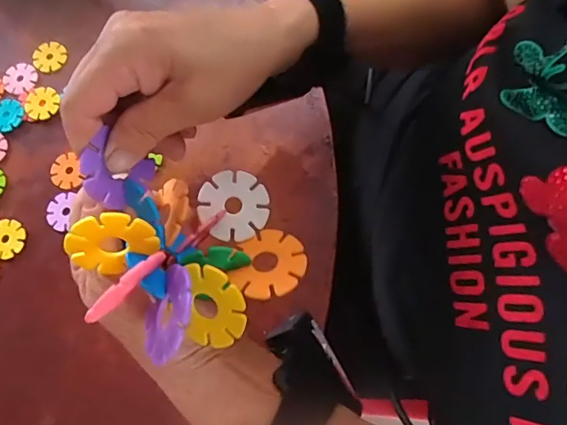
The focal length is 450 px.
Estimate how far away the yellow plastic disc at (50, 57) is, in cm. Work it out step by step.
Endpoints: (32, 57), (67, 57)
True span ≈ 3.4 cm
Apparent span = 67 − 32 = 35 px
Distance = focal length × true span ÷ apparent span = 450 × 3.4 ÷ 35 = 43.7 cm
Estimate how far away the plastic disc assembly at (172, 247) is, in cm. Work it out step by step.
Endpoints: (102, 127), (229, 345)
True span ≈ 12.8 cm
Apparent span = √((229 − 102)² + (345 − 127)²) = 252 px
Distance = focal length × true span ÷ apparent span = 450 × 12.8 ÷ 252 = 22.9 cm
